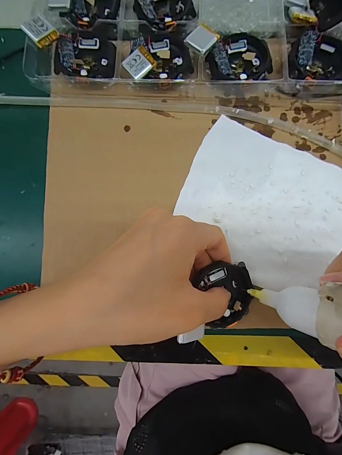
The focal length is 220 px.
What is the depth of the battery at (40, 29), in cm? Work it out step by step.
Endpoints: (28, 19), (51, 44)
Real size ≈ 2.8 cm
Size in pixels = √((51 - 28)² + (44 - 19)²) = 34 px
Distance from the camera = focal length × real size / size in pixels = 220 × 2.8 / 34 = 18.1 cm
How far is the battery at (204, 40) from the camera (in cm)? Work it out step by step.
Endpoints: (210, 29), (192, 49)
Real size ≈ 2.2 cm
Size in pixels = √((210 - 192)² + (49 - 29)²) = 27 px
Distance from the camera = focal length × real size / size in pixels = 220 × 2.2 / 27 = 17.9 cm
